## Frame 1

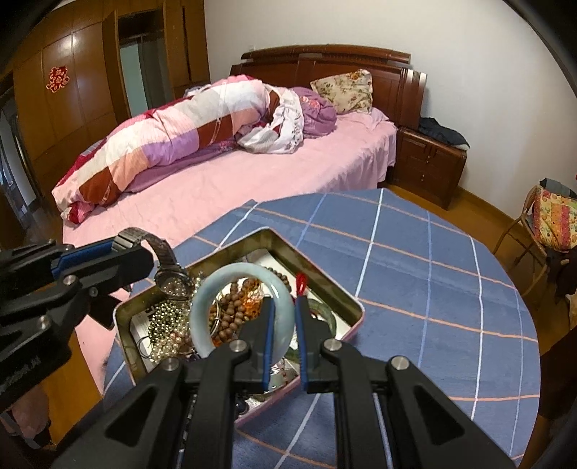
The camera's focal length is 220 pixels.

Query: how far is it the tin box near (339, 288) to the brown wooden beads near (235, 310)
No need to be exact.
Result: About 102 millimetres, straight-line.
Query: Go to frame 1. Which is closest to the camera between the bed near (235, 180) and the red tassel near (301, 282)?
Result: The red tassel.
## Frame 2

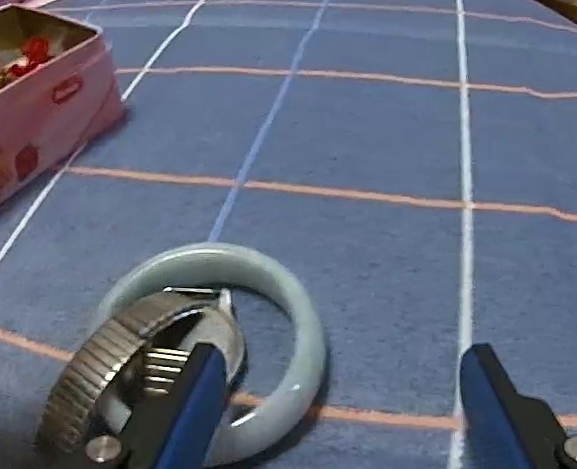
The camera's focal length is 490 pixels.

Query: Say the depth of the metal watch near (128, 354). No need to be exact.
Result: About 127 millimetres from the camera.
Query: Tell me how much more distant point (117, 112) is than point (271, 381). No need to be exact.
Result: Estimated 100 millimetres.
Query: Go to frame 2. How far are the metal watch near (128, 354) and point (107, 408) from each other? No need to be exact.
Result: That's roughly 17 millimetres.
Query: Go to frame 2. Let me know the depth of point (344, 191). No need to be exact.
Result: That's 193 millimetres.
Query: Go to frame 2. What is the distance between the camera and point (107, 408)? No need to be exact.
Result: Around 123 millimetres.
